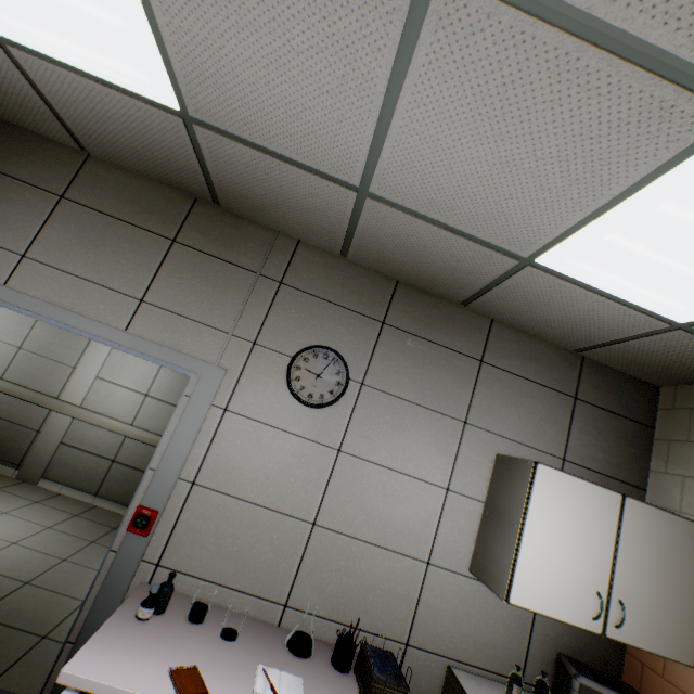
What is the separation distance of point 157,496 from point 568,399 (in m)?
3.00

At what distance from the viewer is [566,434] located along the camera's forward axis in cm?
265

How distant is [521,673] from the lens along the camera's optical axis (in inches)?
89.4

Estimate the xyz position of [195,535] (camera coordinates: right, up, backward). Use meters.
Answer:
(-0.94, -1.17, -2.15)

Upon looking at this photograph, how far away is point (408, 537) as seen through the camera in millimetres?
2332

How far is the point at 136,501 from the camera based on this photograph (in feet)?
7.02

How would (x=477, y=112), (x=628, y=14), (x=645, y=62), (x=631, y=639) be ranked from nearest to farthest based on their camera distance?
(x=628, y=14) → (x=645, y=62) → (x=477, y=112) → (x=631, y=639)

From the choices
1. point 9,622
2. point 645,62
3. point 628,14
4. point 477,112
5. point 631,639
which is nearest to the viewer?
point 628,14

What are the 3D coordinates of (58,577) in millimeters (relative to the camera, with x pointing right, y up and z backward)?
(-2624, -2092, -3150)

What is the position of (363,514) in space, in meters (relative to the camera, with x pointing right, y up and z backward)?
(0.11, -1.12, -2.32)

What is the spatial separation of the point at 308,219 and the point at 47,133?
6.53 feet

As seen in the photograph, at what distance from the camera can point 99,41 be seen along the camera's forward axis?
61.5 inches

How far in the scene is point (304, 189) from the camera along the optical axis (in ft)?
6.70

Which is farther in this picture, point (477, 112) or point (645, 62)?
point (477, 112)

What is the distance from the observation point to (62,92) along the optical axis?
1983 mm

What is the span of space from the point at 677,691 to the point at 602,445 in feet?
4.69

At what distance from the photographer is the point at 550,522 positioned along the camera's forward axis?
2043mm

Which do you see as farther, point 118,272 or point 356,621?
point 118,272

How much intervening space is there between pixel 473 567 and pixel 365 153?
2567 mm

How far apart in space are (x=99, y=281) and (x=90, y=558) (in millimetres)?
3071

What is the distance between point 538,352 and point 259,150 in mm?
2440

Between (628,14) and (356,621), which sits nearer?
(628,14)

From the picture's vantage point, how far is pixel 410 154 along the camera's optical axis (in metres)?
1.55
